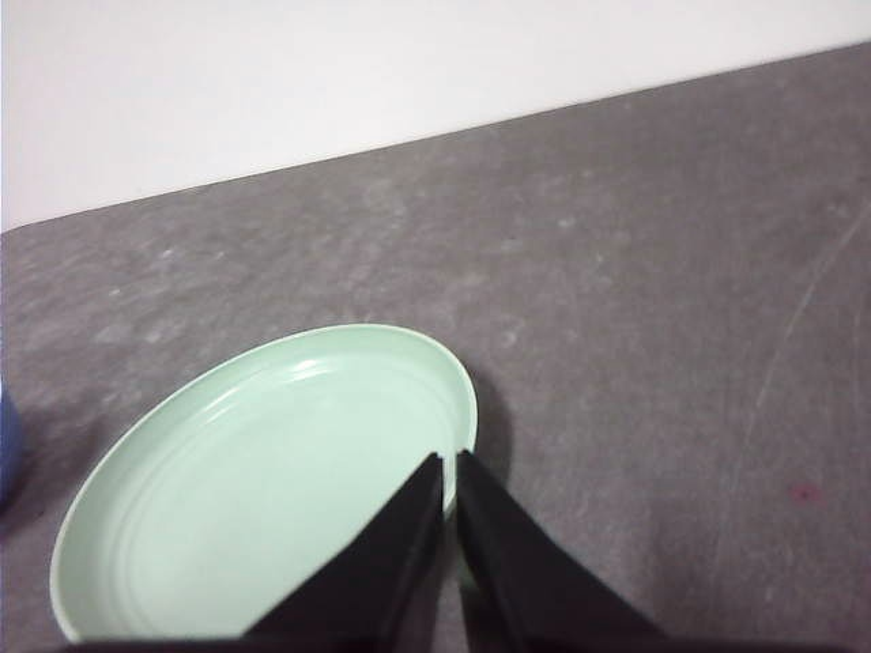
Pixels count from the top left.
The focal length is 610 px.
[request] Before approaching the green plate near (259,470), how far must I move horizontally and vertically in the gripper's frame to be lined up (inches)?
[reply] To line the gripper up with the green plate near (259,470) in its own frame, it should move 3.8 inches left and 4.5 inches down.
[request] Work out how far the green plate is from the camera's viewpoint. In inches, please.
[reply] Somewhere near 12.5 inches.
